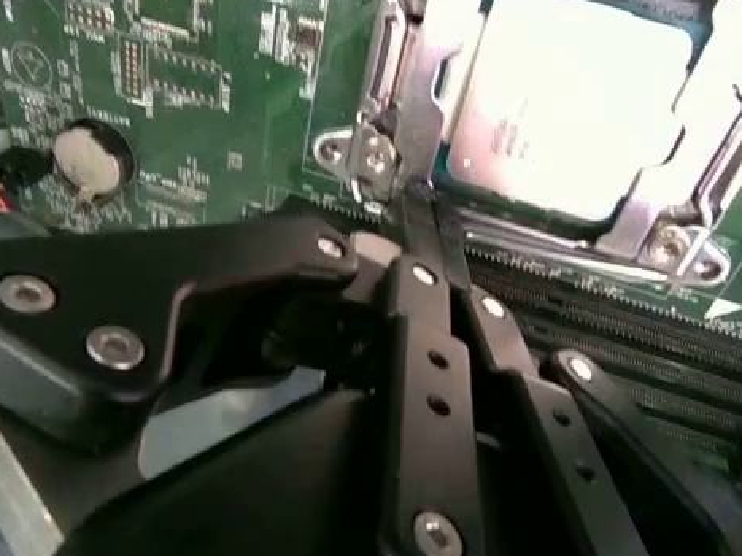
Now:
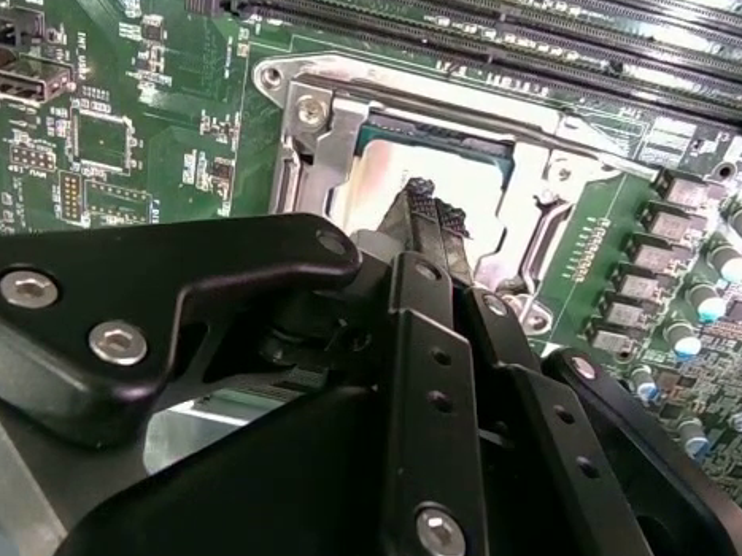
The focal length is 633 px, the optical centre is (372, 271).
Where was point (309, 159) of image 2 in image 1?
[417, 19]
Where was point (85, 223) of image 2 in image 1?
[147, 102]
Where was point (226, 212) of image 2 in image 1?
[310, 93]
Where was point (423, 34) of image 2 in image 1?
out of view
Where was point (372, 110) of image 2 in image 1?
out of view
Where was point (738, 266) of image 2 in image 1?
out of view
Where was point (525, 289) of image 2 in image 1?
[698, 220]
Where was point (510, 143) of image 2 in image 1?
out of view
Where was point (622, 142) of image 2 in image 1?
out of view
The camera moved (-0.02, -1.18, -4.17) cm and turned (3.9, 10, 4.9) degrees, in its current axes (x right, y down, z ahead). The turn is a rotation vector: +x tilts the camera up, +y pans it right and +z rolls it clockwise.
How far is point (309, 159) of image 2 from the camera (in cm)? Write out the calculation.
Same point in image 1: (417, 19)
Lens distortion: small
Without the rotation = (417, 19) rotated by (-3.9, -10, -4.9) degrees = (287, 68)
Shift in y = 68 - 159 = -91 px
Pixels from centre = 68 - 271 = -203 px
Depth = (focal length · move down - pixels from centre · move ahead) / shift = (633 · (-1.18) - (-203) · (-4.17)) / (-91) = (-746.94 - 846.51) / (-91) = -1593.45 / (-91) = 17.5 cm
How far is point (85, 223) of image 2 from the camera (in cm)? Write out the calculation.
Same point in image 1: (147, 102)
Lens distortion: small
Without the rotation = (147, 102) rotated by (-3.9, -10, -4.9) degrees = (4, 161)
Shift in x = 4 - 85 = -81 px
Pixels from centre = 4 - 372 = -368 px
Depth = (focal length · move right - pixels from centre · move ahead) / shift = (633 · (-0.02) - (-368) · (-4.17)) / (-81) = (-12.66 - 1534.56) / (-81) = -1547.22 / (-81) = 19.1 cm
